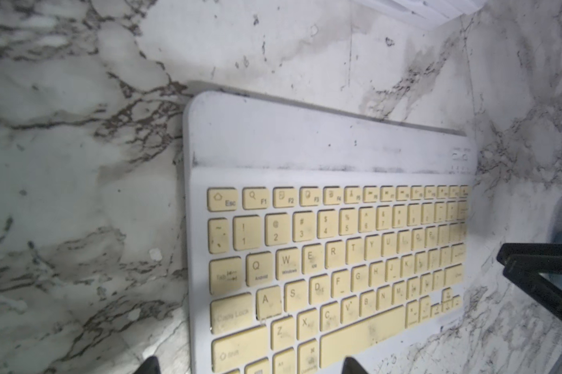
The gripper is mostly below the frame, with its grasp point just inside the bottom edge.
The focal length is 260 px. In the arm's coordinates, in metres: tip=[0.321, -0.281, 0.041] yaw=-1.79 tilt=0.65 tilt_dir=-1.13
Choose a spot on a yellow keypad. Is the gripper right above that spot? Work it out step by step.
Yellow keypad: pixel (329, 151)
Going straight down, the gripper lands at: (214, 336)
Error right in the image ≈ 0.069 m
Error up in the image ≈ 0.080 m
Image right, in the arm's axes = (cos(yaw), sin(yaw)) = (cos(-1.79), sin(-1.79)) = (-0.217, -0.976)
Image up, in the arm's axes = (-sin(yaw), cos(yaw)) = (0.976, -0.217)
Move = error right × image right + error up × image up = 0.069 × (-0.217, -0.976) + 0.080 × (0.976, -0.217) = (0.063, -0.085) m
New position = tip + move = (0.321, -0.281) + (0.063, -0.085) = (0.384, -0.366) m
Length of the move = √(0.063² + (-0.085)²) = 0.106 m
Lined up (within 0.02 m)? 0.106 ≥ 0.02, so no
